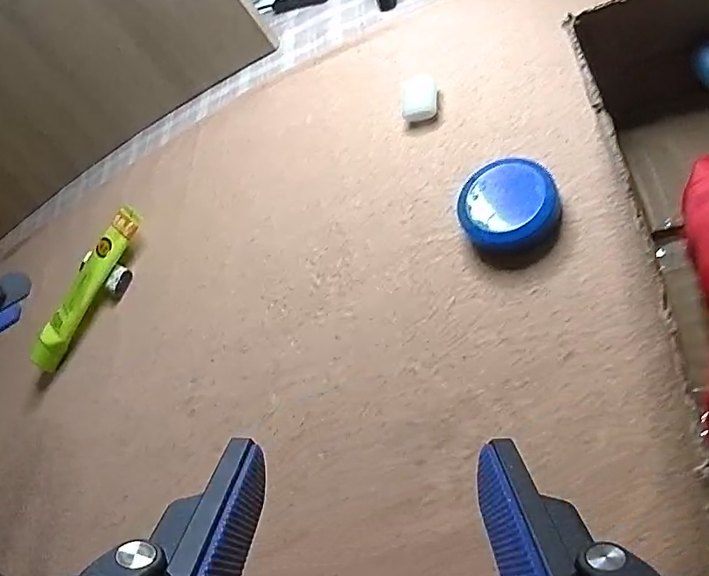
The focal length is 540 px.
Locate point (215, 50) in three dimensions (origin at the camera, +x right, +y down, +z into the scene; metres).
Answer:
(-0.132, -0.225, 0.466)

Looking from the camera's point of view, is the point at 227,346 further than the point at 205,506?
Yes

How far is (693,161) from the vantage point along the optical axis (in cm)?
21.3

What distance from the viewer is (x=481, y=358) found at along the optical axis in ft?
0.769

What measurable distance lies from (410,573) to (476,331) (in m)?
0.112

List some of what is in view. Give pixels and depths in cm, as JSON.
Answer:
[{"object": "cardboard box", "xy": [631, 90], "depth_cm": 23.4}, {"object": "small white case", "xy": [420, 98], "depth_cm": 31.6}, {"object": "wooden panel", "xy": [32, 2], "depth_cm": 41.3}, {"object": "blue round tin", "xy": [509, 208], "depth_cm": 24.5}]

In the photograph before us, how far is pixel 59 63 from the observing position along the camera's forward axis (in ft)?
1.540

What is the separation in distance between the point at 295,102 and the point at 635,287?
0.291 metres

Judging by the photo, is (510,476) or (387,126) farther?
(387,126)

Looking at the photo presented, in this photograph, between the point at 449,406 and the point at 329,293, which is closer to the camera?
the point at 449,406

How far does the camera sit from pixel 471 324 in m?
0.245

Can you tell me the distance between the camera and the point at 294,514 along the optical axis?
0.245 metres

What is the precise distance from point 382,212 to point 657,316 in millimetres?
160

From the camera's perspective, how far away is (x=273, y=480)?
260mm

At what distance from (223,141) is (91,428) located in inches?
9.85

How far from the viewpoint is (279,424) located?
27.4 cm

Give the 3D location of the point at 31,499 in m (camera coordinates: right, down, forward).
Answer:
(-0.268, 0.170, 0.364)

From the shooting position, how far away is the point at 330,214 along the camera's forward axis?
1.061 feet
